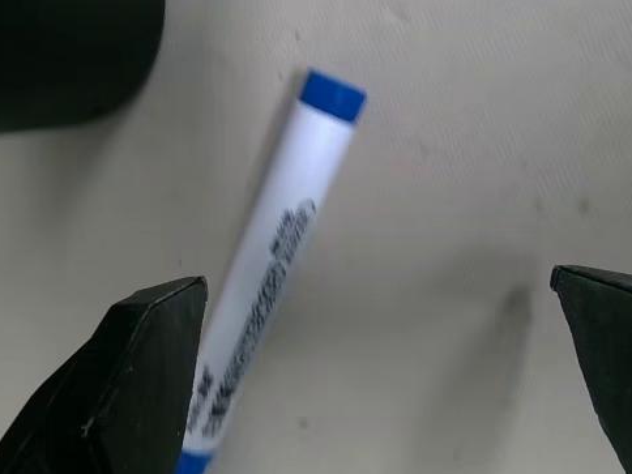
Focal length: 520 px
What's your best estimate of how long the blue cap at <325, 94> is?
roughly 0.013 m
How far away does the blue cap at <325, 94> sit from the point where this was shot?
roughly 0.109 m
